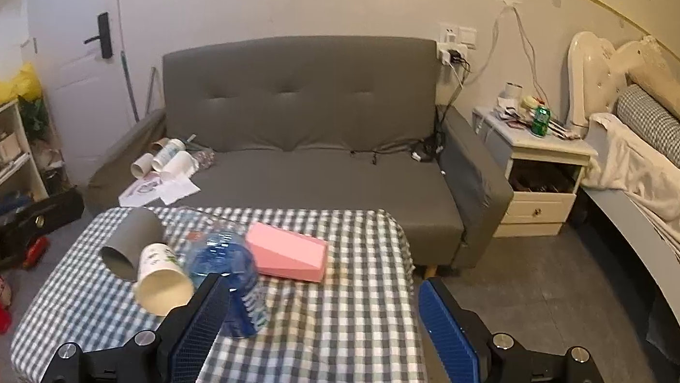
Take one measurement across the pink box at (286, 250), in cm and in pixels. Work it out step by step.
Physical span ≈ 5.8 cm
Edges: (279, 276), (291, 232)
Span in the image = √((291 - 279)² + (276 - 232)²) = 46 px
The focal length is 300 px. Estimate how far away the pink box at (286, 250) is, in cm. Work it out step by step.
Distance from the camera = focal length × physical span / span in the image = 300 × 5.8 / 46 = 37.8 cm
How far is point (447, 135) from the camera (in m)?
1.001
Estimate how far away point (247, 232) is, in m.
0.377
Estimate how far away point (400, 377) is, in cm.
25.8
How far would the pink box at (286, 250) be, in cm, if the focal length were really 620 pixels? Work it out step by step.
Distance from the camera = focal length × physical span / span in the image = 620 × 5.8 / 46 = 78.2 cm
